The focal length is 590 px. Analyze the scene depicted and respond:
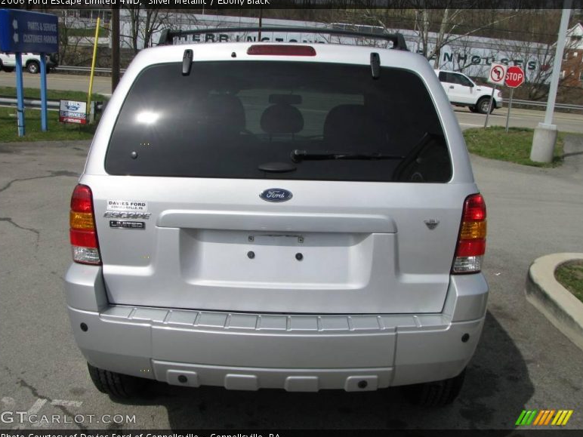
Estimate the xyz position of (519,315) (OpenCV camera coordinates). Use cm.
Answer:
(194, 82, 500)

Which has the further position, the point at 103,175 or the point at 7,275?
the point at 7,275

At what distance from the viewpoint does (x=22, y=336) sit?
4.23 meters

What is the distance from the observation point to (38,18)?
42.3 ft

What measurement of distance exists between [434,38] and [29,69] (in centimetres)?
2630

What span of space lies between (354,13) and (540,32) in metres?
16.1

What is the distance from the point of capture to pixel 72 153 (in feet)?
39.5

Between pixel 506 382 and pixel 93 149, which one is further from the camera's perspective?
pixel 506 382

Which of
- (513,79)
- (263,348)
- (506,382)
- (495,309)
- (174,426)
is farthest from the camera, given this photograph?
(513,79)

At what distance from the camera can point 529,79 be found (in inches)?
1671

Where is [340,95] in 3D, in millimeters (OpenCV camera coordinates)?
(255, -634, 3032)

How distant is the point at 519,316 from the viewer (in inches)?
196

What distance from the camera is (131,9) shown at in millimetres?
41166

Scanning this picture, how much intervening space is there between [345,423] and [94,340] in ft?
4.85

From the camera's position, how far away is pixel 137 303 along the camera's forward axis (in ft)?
9.33

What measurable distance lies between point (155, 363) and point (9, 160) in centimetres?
933

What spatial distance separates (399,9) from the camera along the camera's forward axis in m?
41.1

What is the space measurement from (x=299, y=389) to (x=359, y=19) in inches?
1559

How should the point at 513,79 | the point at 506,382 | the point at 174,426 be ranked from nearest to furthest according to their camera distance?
the point at 174,426
the point at 506,382
the point at 513,79

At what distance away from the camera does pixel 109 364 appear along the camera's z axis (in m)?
2.88

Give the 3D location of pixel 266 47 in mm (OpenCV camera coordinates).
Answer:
(-131, -885, 3049)

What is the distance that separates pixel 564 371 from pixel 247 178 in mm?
2726
